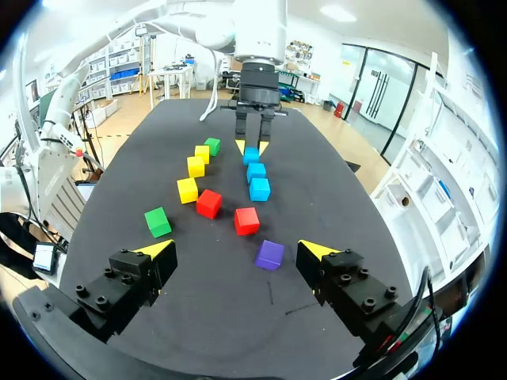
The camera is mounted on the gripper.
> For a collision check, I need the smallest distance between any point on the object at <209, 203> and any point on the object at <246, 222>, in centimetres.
2.8
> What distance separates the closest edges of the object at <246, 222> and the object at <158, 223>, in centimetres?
9.6
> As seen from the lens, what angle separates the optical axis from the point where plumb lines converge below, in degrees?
45
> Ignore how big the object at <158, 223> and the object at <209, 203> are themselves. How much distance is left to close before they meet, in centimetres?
5.1
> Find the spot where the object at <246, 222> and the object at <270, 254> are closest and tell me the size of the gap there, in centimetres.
2.7
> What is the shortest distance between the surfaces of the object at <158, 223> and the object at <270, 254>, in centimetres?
12.6
